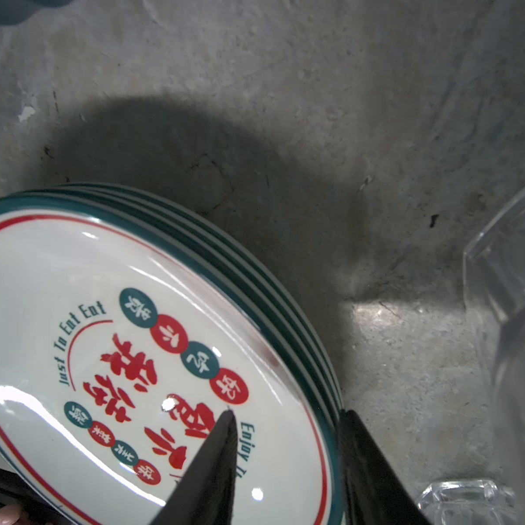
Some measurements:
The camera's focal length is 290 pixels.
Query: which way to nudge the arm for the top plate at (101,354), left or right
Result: left
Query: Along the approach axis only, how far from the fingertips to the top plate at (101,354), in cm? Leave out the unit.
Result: 4.5
